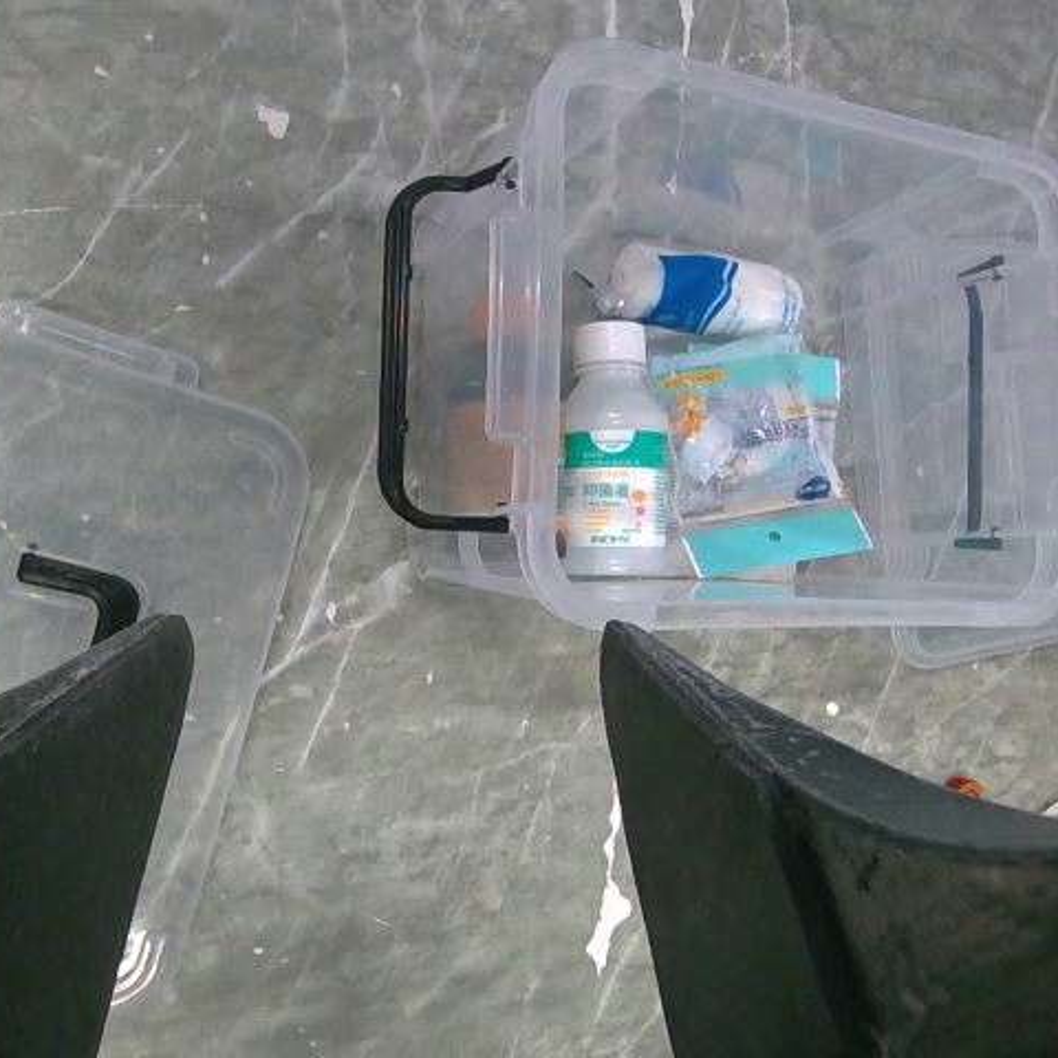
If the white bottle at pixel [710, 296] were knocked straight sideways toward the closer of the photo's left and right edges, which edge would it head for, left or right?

right

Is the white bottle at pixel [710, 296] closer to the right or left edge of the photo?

right

